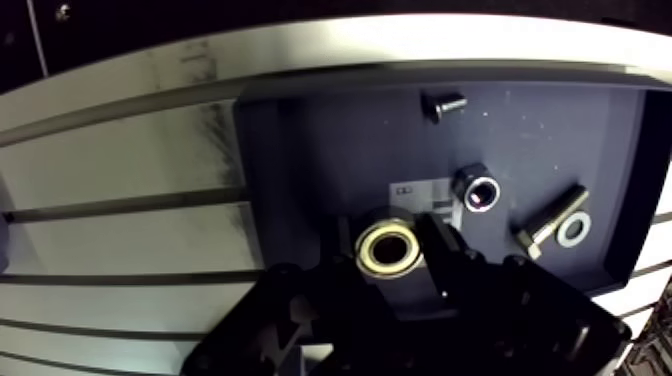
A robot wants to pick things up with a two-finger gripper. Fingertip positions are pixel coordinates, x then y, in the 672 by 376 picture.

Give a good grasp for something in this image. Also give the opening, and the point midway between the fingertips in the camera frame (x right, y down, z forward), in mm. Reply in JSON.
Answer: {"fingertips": [[543, 196], [557, 232]], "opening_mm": 28, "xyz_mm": [119, 12, 174]}

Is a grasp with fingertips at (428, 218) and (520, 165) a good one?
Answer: Yes

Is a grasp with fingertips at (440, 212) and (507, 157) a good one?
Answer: Yes

